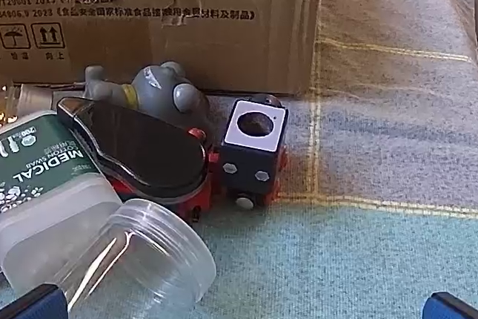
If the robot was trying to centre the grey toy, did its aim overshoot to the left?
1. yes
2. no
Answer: 2. no
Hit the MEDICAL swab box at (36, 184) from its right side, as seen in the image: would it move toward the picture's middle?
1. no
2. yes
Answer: 1. no
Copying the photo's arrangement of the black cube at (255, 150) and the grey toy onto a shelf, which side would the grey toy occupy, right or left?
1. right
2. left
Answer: 2. left
